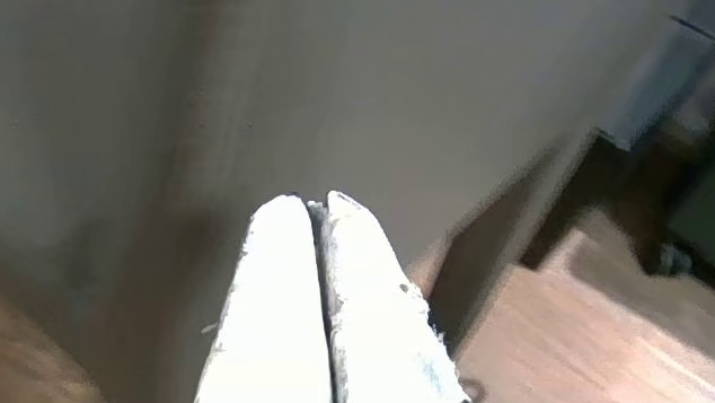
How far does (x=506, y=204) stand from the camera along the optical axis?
506 millimetres

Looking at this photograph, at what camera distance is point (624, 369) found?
3.481ft

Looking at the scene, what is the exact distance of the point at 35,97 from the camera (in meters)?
0.268

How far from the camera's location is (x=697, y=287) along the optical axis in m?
1.226

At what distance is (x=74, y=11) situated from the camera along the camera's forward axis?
31.3cm

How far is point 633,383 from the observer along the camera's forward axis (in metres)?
1.048

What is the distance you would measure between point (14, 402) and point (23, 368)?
0.149 ft

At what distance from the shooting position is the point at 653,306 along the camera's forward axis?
1.167 meters

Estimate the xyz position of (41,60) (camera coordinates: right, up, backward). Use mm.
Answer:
(-128, 57, -284)

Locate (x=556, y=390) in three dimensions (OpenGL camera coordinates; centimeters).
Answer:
(26.5, -25.5, -101.0)

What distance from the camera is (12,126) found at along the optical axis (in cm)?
25.4

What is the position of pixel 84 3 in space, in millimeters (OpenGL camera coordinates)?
(-121, 88, -317)

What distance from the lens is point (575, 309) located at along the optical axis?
1127 mm

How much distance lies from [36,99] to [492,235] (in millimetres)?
338
